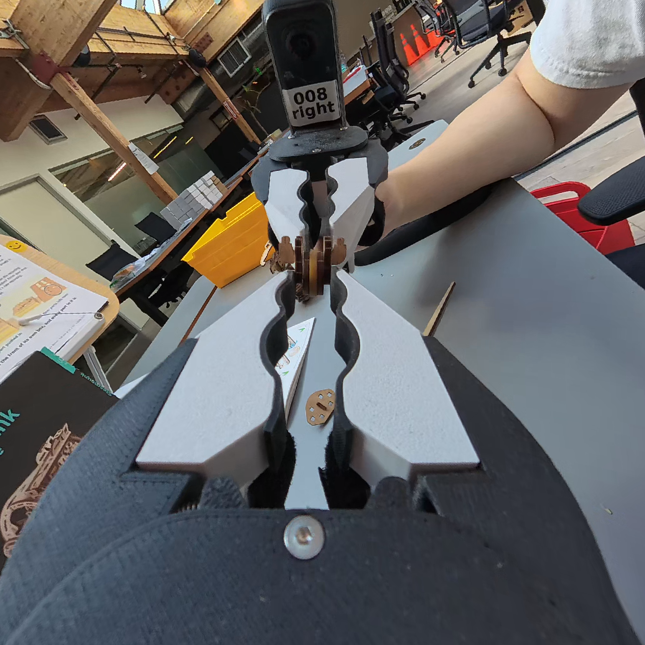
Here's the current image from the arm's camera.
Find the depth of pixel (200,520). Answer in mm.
~54 mm.

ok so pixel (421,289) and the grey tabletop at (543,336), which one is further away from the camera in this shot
Pixel (421,289).

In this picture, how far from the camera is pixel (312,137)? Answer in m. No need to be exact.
~0.25 m.

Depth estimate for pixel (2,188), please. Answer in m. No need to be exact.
~4.03 m.

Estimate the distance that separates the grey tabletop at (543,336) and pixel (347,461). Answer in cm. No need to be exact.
~20 cm.

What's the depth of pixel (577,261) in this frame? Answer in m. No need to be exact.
~0.24 m.

